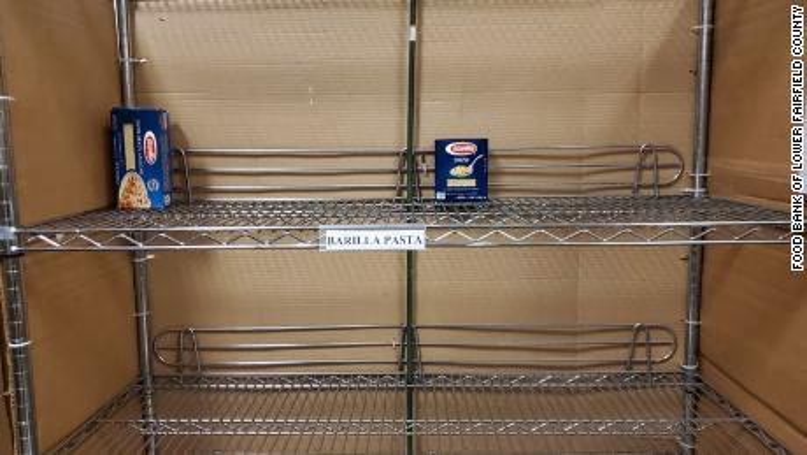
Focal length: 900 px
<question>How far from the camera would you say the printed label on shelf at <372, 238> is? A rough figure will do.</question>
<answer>1.4m</answer>
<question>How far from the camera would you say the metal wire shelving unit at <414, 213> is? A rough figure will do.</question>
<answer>1.5m</answer>
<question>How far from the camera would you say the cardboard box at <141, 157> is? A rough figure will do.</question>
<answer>1.6m</answer>
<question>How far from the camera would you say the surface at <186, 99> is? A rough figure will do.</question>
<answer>1.7m</answer>
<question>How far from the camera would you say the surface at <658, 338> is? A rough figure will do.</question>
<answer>1.7m</answer>
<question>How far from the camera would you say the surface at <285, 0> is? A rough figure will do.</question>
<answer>1.7m</answer>
